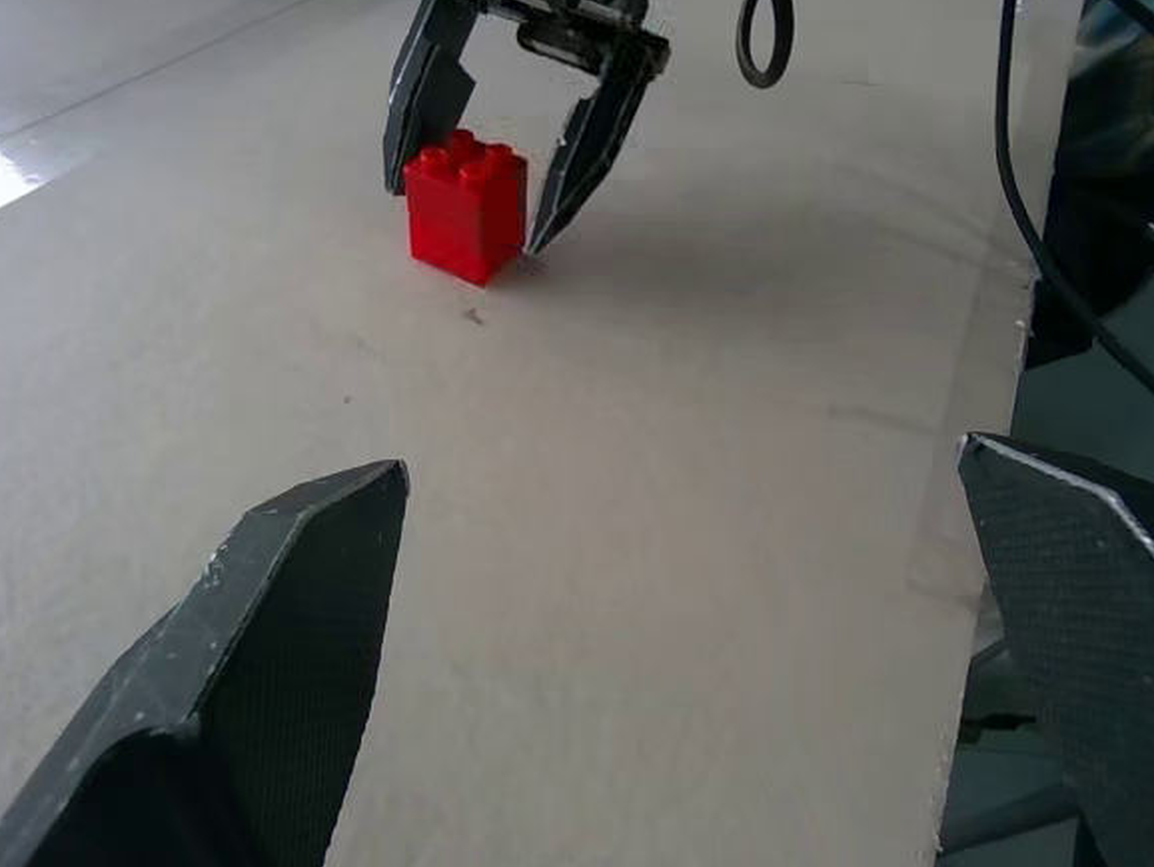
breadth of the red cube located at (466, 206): 4.1 cm
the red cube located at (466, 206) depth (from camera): 26.0 cm
